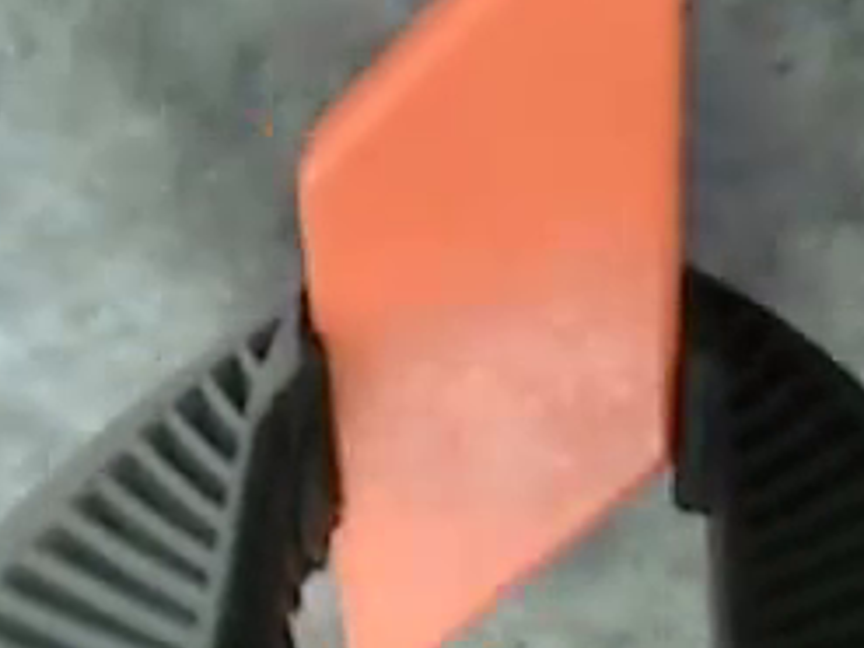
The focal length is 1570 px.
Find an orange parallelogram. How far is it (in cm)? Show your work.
Pixel: (494, 215)
Endpoints: (305, 242), (679, 247)
Span in the image = sqrt((679 - 305)**2 + (247 - 242)**2) = 374 px
Actual span ~ 2.7 cm
Distance from the camera = focal length * actual span / span in the image = 1570 * 2.7 / 374 = 11.3 cm
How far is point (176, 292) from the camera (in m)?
0.124
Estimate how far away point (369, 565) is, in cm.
12.5
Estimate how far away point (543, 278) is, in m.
0.112
